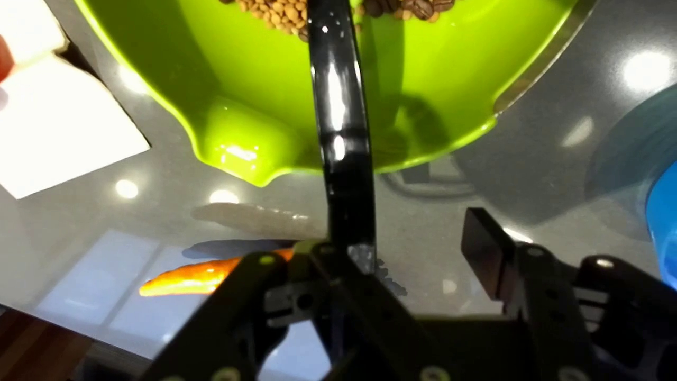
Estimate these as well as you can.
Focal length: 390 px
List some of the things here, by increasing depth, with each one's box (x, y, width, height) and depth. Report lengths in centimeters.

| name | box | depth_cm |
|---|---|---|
| green bowl | [76, 0, 507, 186] | 19.6 |
| white paper | [0, 55, 149, 143] | 28.7 |
| orange chili pepper | [139, 249, 155, 47] | 29.6 |

